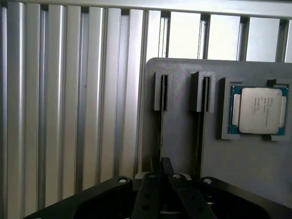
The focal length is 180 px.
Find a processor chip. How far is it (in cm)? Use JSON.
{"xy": [259, 111], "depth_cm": 16.4}
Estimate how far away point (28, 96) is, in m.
0.18
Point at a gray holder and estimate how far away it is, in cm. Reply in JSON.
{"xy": [255, 164], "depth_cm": 18.1}
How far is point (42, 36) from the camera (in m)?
0.18
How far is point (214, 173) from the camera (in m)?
0.18
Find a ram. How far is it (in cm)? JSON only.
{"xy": [160, 132], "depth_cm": 17.4}
